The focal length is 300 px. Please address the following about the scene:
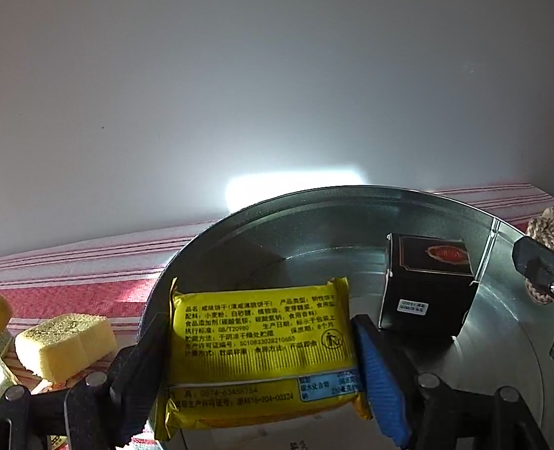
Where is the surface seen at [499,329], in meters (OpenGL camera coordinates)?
(0.169, -0.075, -0.173)

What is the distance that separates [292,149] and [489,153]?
330mm

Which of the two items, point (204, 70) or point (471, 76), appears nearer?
point (204, 70)

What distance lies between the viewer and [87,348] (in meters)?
0.155

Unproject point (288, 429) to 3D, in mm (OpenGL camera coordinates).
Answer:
(6, -88, -110)

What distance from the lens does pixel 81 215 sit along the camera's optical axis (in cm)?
33.3

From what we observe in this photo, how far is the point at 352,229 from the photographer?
26.6 cm

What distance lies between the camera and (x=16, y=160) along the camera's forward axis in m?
0.278

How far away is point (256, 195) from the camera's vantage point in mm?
365

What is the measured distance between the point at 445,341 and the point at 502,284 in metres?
0.077

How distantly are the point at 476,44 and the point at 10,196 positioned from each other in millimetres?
682

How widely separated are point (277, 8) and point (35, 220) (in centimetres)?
40.4

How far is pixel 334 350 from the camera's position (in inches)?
3.68

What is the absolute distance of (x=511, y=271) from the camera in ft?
0.609

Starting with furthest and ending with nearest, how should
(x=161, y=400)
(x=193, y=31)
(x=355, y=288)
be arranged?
1. (x=193, y=31)
2. (x=355, y=288)
3. (x=161, y=400)

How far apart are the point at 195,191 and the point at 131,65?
167 mm

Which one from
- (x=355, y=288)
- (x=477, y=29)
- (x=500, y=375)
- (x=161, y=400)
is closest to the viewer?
(x=161, y=400)

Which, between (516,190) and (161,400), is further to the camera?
(516,190)

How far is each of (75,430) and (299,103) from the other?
338 millimetres

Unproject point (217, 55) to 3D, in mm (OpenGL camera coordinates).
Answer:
(-60, 179, -281)

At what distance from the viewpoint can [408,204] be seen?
0.247 m

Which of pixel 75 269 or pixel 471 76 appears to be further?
pixel 471 76

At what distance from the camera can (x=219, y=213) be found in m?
0.368
